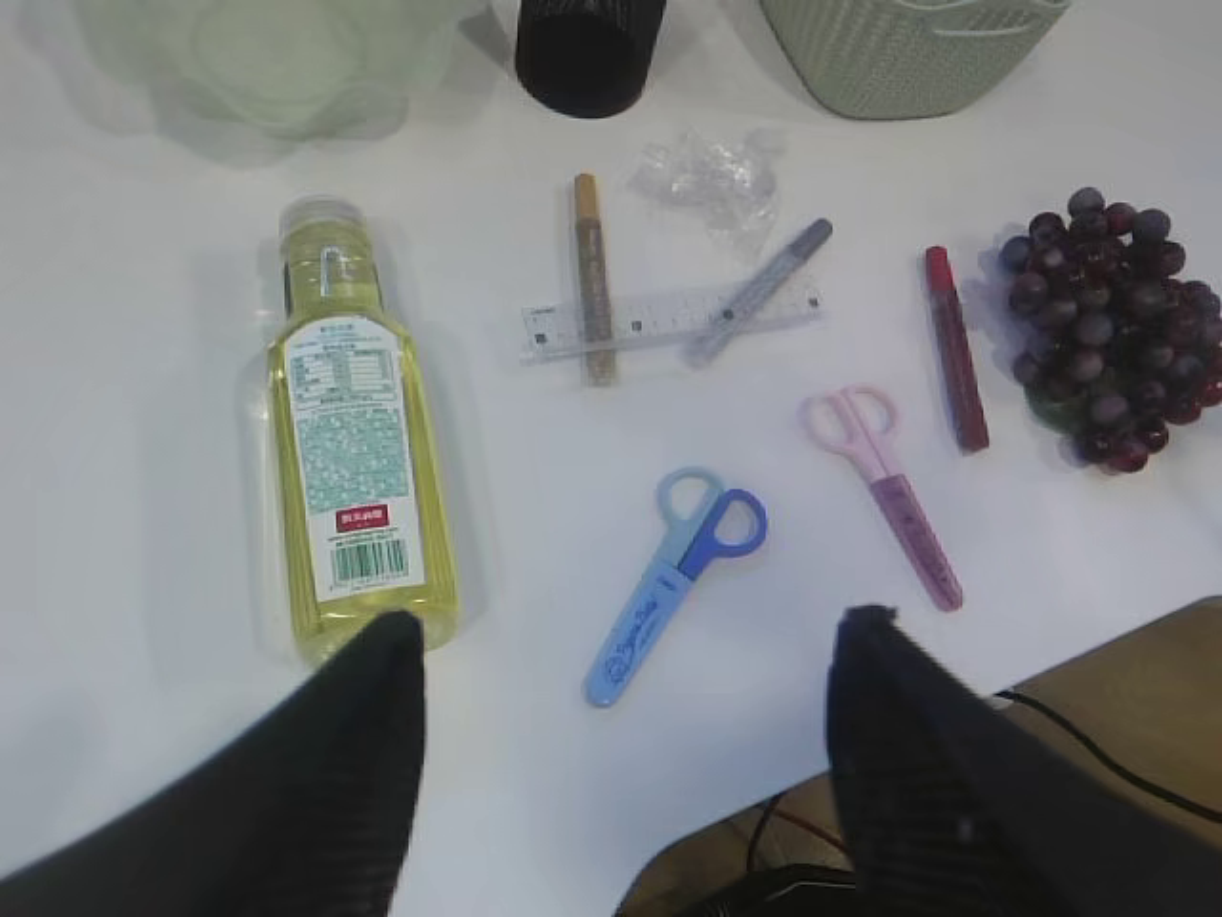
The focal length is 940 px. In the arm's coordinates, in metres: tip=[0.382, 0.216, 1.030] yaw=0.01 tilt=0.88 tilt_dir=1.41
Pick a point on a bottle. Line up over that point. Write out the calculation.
Bottle: at (367, 533)
Spot straight below the gripper: (469, 848)
Offset right in the image ≈ -0.049 m
Offset up in the image ≈ 0.097 m
Image right, in the arm's axes = (cos(yaw), sin(yaw)) = (cos(0.01), sin(0.01)) = (1.000, 0.010)
Image up, in the arm's axes = (-sin(yaw), cos(yaw)) = (-0.010, 1.000)
Move = offset right × image right + offset up × image up = -0.049 × (1.000, 0.010) + 0.097 × (-0.010, 1.000) = (-0.050, 0.097) m
New position = tip + move = (0.382, 0.216) + (-0.050, 0.097) = (0.332, 0.313) m
Length of the move = √((-0.050)² + 0.097²) = 0.109 m
Lined up before moving (within 0.02 m)? 0.109 ≥ 0.02, so no
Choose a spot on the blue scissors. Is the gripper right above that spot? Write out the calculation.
Blue scissors: at (694, 545)
Spot straight below the gripper: (469, 848)
Offset right in the image ≈ 0.089 m
Offset up in the image ≈ 0.126 m
Image right, in the arm's axes = (cos(yaw), sin(yaw)) = (cos(0.01), sin(0.01)) = (1.000, 0.010)
Image up, in the arm's axes = (-sin(yaw), cos(yaw)) = (-0.010, 1.000)
Move = offset right × image right + offset up × image up = 0.089 × (1.000, 0.010) + 0.126 × (-0.010, 1.000) = (0.088, 0.127) m
New position = tip + move = (0.382, 0.216) + (0.088, 0.127) = (0.470, 0.343) m
Length of the move = √(0.088² + 0.127²) = 0.155 m
Lined up (within 0.02 m)? 0.155 ≥ 0.02, so no
